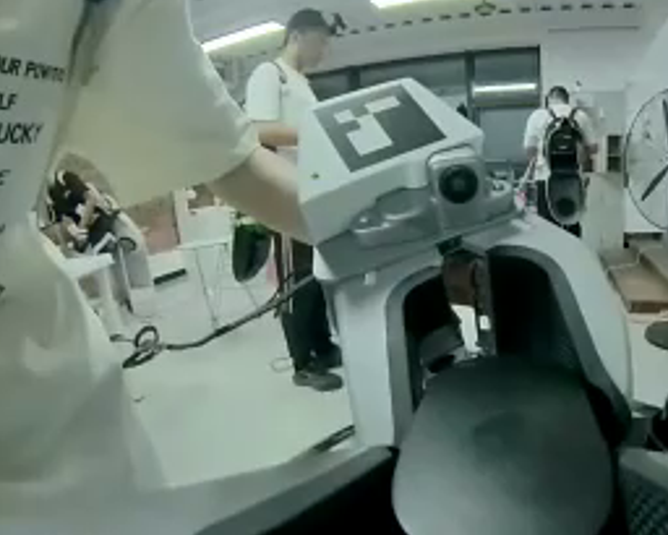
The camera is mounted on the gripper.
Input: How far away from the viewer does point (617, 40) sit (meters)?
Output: 3.23 meters
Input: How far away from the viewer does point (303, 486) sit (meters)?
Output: 0.07 meters
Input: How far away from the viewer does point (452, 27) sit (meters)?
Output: 4.20 meters
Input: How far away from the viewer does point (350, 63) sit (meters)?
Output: 4.91 meters
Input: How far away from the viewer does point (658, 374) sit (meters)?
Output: 1.41 meters
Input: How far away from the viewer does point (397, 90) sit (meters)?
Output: 0.21 meters
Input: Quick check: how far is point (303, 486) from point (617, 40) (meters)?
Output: 5.07 meters
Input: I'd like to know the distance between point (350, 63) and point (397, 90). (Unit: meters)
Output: 5.32 meters
